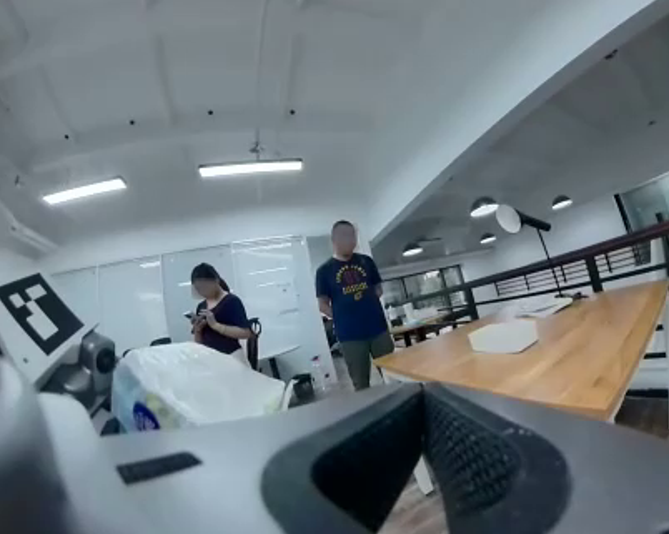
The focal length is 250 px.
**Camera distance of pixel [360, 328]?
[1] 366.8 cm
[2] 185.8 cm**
[2]

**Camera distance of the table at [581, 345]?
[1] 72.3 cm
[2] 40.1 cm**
[2]

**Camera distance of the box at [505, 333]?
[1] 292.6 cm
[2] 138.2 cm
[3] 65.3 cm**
[3]

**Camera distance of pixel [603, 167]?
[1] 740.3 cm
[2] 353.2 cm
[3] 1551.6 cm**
[2]

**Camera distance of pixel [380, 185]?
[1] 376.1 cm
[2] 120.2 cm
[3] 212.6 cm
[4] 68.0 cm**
[1]

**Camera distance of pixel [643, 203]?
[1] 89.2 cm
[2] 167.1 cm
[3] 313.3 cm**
[3]

